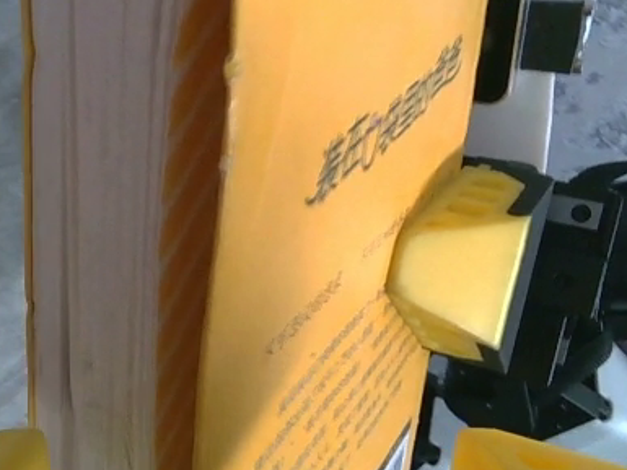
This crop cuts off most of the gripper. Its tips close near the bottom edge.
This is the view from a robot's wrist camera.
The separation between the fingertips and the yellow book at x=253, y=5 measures 6.3 cm.
